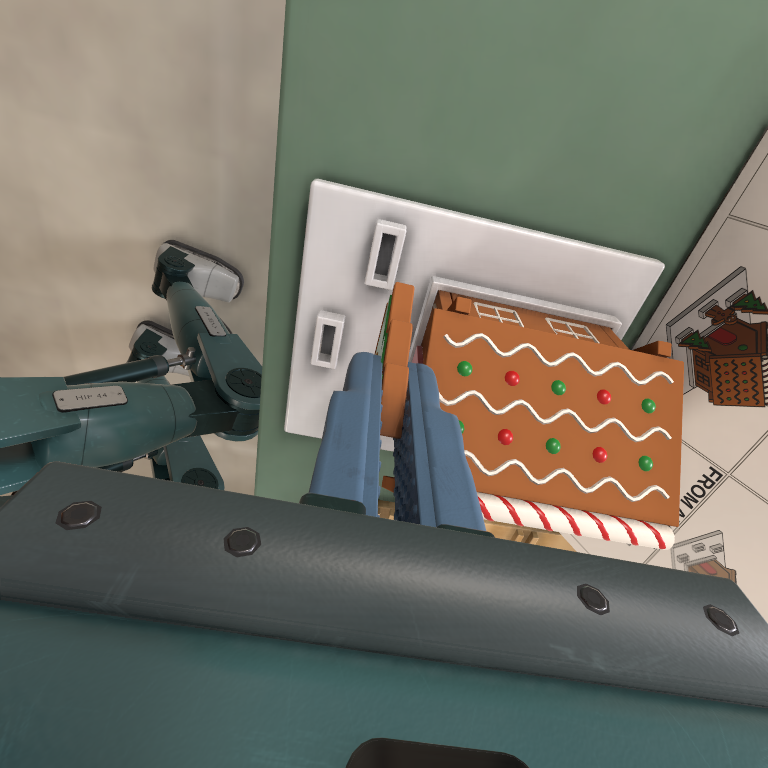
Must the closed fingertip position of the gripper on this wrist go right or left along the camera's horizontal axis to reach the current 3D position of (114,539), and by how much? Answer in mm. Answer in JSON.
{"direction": "left", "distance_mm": 35}

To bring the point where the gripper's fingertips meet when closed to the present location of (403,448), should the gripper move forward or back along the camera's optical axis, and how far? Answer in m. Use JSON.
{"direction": "back", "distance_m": 0.035}

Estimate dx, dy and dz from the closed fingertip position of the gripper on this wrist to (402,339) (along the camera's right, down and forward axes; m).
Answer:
(0.005, -0.014, -0.008)

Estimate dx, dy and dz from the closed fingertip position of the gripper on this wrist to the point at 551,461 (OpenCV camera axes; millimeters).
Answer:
(81, 39, 58)

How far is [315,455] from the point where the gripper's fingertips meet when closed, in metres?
0.26

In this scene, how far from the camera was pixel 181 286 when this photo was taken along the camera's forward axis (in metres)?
0.88

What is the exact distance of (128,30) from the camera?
0.79 meters

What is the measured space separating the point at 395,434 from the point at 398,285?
6.5 centimetres

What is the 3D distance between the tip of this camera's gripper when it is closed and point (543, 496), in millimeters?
109

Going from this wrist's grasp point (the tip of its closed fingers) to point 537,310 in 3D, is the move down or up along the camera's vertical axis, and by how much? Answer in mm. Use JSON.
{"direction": "up", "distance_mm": 47}

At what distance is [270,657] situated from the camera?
1.77 inches

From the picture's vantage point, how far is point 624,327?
11.69 inches

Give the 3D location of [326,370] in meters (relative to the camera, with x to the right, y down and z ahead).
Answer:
(-0.044, -0.010, 0.324)

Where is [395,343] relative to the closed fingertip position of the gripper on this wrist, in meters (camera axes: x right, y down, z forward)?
(0.002, -0.013, -0.009)

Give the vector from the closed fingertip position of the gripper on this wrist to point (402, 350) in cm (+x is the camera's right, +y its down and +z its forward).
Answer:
(0.5, -1.1, -1.0)

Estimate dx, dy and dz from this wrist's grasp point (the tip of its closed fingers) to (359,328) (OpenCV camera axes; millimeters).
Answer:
(-19, -39, 151)

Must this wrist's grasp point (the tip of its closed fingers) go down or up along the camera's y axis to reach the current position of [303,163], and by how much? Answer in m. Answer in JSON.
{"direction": "up", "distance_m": 0.133}

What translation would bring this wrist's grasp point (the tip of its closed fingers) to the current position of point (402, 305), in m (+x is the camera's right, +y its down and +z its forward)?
(0.005, -0.029, 0.006)
